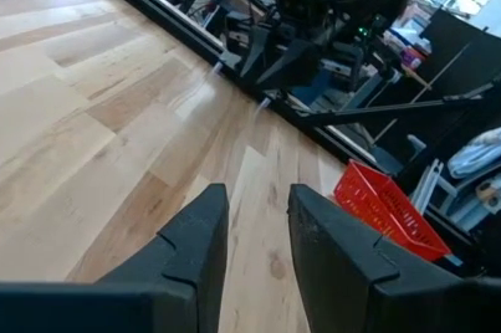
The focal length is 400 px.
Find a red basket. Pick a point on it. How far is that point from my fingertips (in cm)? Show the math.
Where the fingertips would meet: at (262, 205), depth: about 11.0 cm
Red basket: at (369, 195), depth: about 55.5 cm
Forward = object depth - fingertip depth = 55.5 - 11.0 = 44.5 cm
Right of the fingertips: about 18.9 cm
Down from the fingertips: about 6.4 cm
Straight-line distance = sqrt(forward^2 + right^2 + down^2) = sqrt(44.5^2 + 18.9^2 + 6.4^2) = 48.8 cm
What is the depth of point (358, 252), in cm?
6.8
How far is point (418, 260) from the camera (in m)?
0.066
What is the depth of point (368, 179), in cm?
61.6
